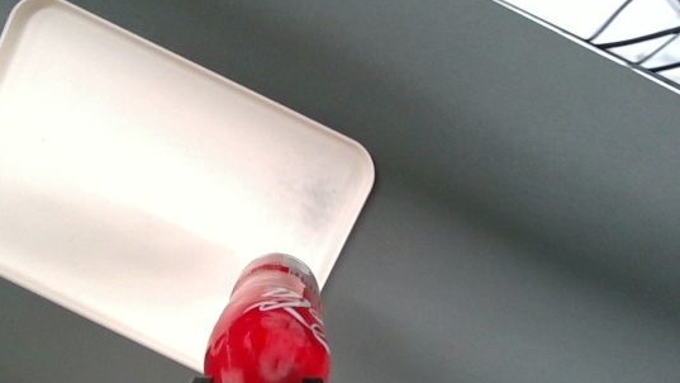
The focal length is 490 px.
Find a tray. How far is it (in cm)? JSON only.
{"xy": [118, 179], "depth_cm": 47.8}
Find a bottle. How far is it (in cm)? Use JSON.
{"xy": [267, 345], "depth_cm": 16.9}
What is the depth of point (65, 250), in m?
0.485
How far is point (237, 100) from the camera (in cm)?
47.0
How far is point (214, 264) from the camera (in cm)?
48.4
